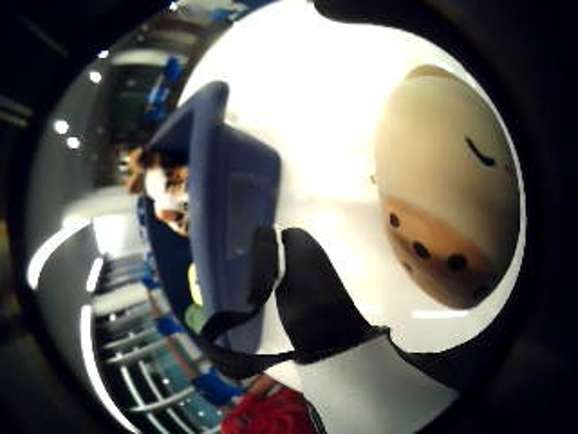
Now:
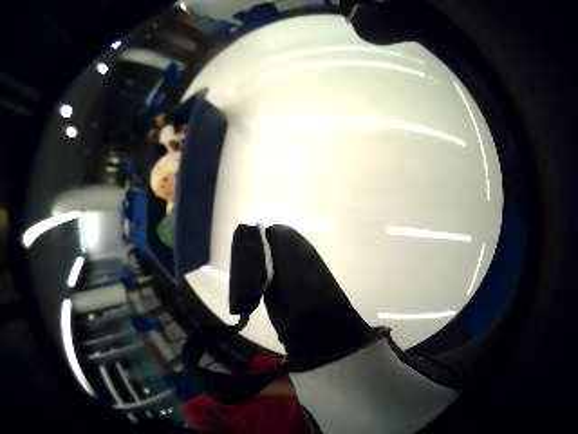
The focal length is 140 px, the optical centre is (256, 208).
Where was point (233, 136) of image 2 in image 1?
[301, 209]
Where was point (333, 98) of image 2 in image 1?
out of view
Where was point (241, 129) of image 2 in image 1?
[319, 198]
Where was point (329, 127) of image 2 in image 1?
out of view
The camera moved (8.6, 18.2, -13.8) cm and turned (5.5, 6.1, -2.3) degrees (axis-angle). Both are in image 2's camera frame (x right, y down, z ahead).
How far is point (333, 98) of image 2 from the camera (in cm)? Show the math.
Match in image 1: out of view, so can't triangulate
Depth by eye ≈ 17.7 cm
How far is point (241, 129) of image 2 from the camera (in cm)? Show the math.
Match in image 1: (319, 198)
Lens distortion: too large to triangulate
Depth by eye ≈ 28.5 cm
